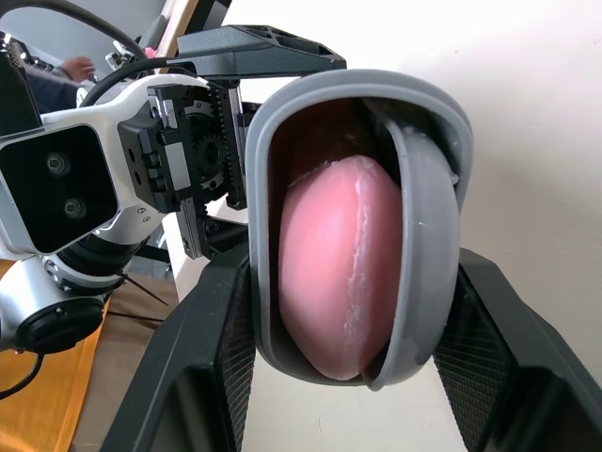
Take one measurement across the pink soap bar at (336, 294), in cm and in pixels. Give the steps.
True size: about 4.0 cm
Edges: (331, 377), (346, 157)
Apparent size = sqrt((346 - 331)^2 + (377 - 157)^2) = 221 px
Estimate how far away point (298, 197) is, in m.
0.070
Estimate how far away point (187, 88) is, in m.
0.152
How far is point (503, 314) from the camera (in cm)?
6.1
